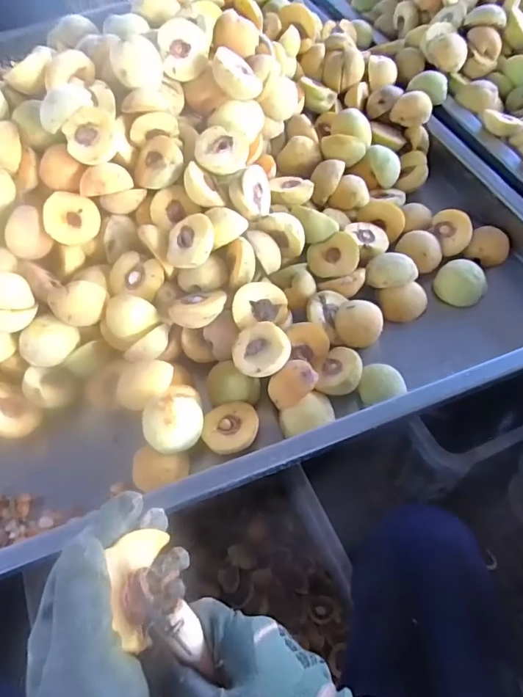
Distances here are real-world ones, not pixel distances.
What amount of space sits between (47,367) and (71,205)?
18.8 cm

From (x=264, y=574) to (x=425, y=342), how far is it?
37.3cm

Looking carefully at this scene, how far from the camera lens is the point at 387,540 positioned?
403 mm

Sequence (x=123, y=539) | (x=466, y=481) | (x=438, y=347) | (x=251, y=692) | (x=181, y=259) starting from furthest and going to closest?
(x=466, y=481), (x=438, y=347), (x=181, y=259), (x=123, y=539), (x=251, y=692)

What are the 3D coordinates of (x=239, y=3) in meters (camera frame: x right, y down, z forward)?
(-0.031, -0.494, 0.680)

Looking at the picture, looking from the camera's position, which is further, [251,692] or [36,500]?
[36,500]

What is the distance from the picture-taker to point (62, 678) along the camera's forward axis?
0.823 ft

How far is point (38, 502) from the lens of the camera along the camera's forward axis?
0.500m

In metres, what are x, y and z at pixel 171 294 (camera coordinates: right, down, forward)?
(-0.104, -0.062, 0.549)

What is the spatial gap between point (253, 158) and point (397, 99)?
254mm

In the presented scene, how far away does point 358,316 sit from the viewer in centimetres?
54.9

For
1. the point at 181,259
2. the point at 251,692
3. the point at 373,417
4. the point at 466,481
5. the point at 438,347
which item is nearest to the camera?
the point at 251,692

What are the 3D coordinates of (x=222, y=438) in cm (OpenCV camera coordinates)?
(-3.9, 9.1, 48.1)

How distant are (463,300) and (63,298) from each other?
18.35 inches

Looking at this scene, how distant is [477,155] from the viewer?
0.689m

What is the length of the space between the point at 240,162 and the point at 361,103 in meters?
0.298

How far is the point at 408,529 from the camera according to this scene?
396 mm

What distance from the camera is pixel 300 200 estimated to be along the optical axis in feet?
1.980

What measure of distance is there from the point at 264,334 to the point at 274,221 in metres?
0.141

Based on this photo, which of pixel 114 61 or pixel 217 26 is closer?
pixel 114 61

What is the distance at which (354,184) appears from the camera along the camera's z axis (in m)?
0.648

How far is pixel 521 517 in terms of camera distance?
60.7 centimetres
